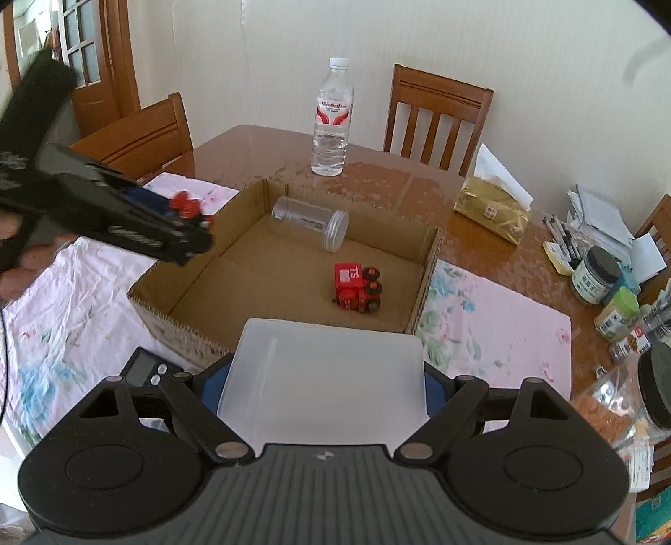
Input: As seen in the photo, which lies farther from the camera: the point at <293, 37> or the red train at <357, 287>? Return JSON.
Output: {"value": "point at <293, 37>"}
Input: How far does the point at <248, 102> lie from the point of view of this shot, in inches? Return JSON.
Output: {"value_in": 52.0}
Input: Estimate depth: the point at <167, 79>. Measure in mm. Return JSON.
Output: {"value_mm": 1366}
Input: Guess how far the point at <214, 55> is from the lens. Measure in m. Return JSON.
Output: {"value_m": 1.175}
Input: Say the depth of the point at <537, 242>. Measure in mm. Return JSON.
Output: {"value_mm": 467}
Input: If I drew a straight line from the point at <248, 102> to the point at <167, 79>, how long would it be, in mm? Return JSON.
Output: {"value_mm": 631}
